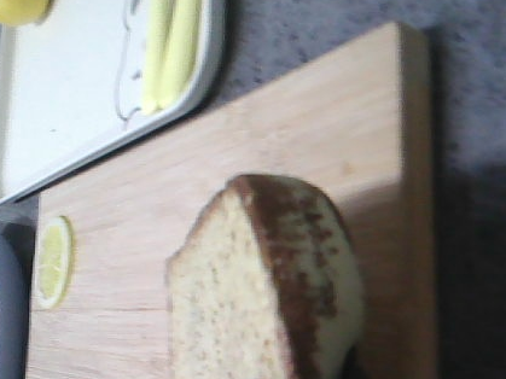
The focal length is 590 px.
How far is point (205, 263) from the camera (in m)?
0.14
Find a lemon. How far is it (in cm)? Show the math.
Pixel: (54, 240)
Opposite edges: (51, 307), (57, 216)
Size in pixels = sqrt((57 - 51)^2 + (307 - 216)^2) = 91 px
Physical size ≈ 5.8 cm
Depth = focal length * physical size / size in pixels = 590 * 5.8 / 91 = 37.6 cm
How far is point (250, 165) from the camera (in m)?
0.23
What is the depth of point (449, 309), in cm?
17.6
